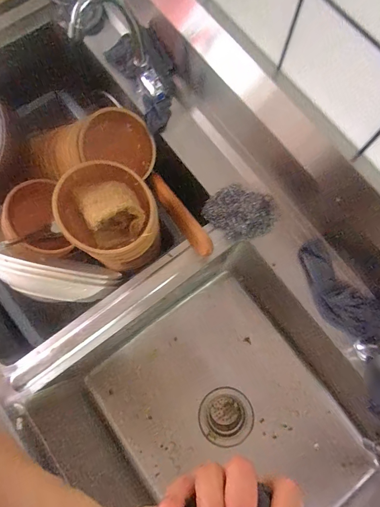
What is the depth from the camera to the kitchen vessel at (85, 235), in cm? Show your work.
Edges: (109, 161), (109, 268)
True span across the view ~ 15.1 cm
Span in pixels = 268 - 161 = 107 px
Focal length ~ 320 px
Depth = focal length * true span / span in pixels = 320 * 15.1 / 107 = 45.2 cm
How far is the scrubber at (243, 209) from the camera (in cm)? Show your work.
Edges: (201, 212), (276, 212)
True span across the view ~ 11.4 cm
Span in pixels = 276 - 201 = 75 px
Depth = focal length * true span / span in pixels = 320 * 11.4 / 75 = 48.6 cm
